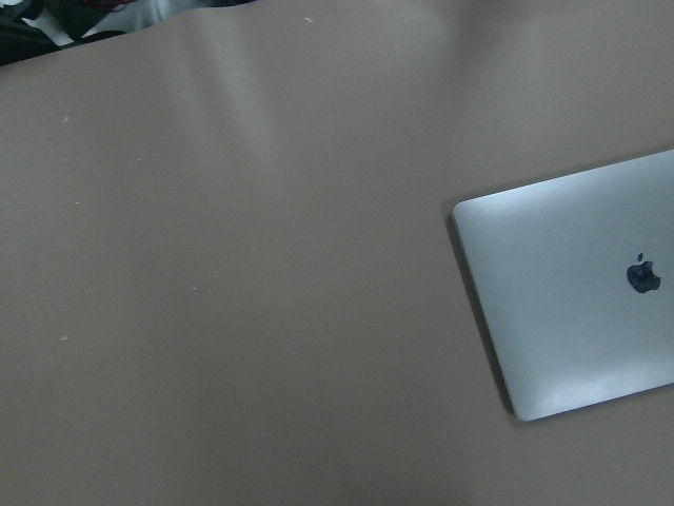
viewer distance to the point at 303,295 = 471 mm.
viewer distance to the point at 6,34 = 491 mm.
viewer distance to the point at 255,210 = 483 mm.
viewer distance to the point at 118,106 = 498 mm.
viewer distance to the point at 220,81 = 501 mm.
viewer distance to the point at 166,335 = 467 mm.
